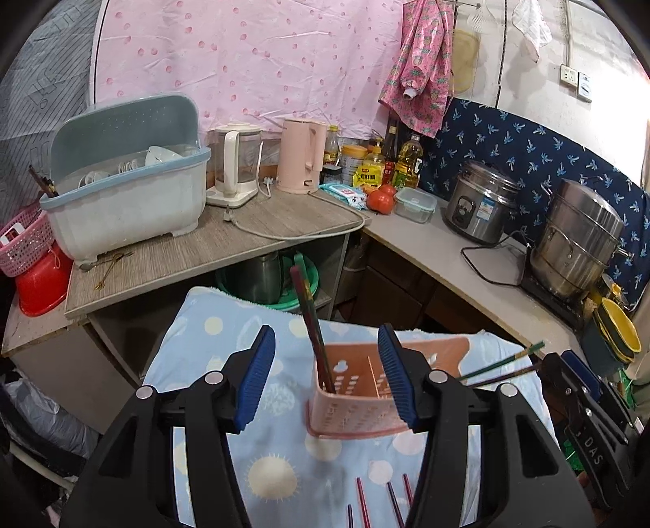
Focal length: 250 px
### Which has the lower depth value, pixel (181,90) or pixel (397,471)?
pixel (397,471)

### In this picture, how far from the camera is pixel (261,291)? Give it in meters.
0.787

### What's the distance to pixel (445,192) from the camera position? Give it in meters.
1.126

### Find which of pixel (338,423) and pixel (329,289) lies farther from the camera.
pixel (329,289)

